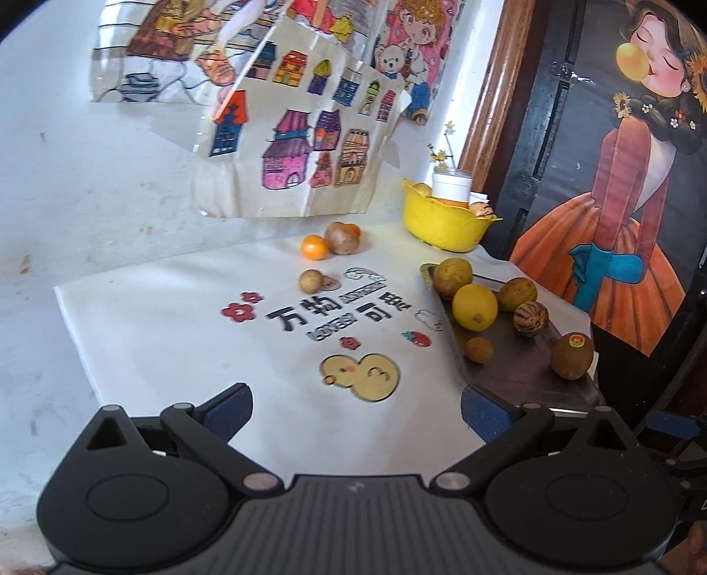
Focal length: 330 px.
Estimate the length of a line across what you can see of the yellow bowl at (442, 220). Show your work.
Actual size ≈ 17.0 cm
Edges: (404, 205), (482, 238)
Size in pixels = √((482 - 404)² + (238 - 205)²) = 85 px
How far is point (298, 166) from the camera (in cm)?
42.5
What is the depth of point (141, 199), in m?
0.279
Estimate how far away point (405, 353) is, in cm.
31.1
